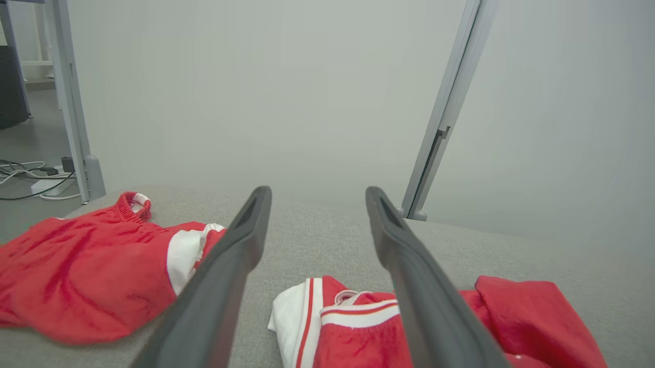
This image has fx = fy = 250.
depth of point x=528, y=113 (cm)	62.8
nearer to lens (point x=101, y=350 / point x=292, y=81)	point x=101, y=350
closer: point x=105, y=128 or point x=354, y=61	point x=354, y=61
depth reading for point x=145, y=94 (cm)	66.7
